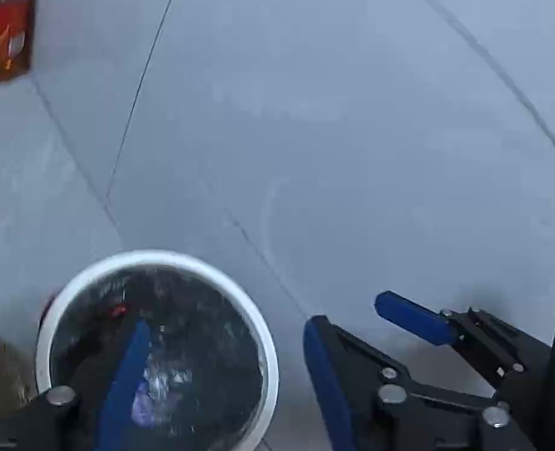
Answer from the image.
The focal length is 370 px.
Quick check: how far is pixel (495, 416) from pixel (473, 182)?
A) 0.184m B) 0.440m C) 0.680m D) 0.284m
A) 0.184m
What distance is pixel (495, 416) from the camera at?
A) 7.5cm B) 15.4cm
A) 7.5cm
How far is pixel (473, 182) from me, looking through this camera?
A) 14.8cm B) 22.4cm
B) 22.4cm
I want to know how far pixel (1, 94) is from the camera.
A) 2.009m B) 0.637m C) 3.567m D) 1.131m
B) 0.637m
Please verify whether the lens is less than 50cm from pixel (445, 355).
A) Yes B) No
A) Yes
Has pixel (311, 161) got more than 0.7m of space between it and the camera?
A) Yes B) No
B) No
